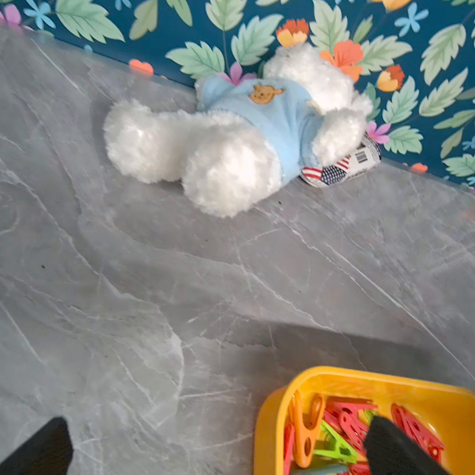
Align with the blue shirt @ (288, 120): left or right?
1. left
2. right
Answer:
2. right
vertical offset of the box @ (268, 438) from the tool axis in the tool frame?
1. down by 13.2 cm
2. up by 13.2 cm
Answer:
1. down by 13.2 cm
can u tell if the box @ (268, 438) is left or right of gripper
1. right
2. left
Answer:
1. right
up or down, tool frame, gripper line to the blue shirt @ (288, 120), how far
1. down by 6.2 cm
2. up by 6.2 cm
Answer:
2. up by 6.2 cm
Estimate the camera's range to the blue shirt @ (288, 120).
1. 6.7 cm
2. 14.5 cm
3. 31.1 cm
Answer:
3. 31.1 cm
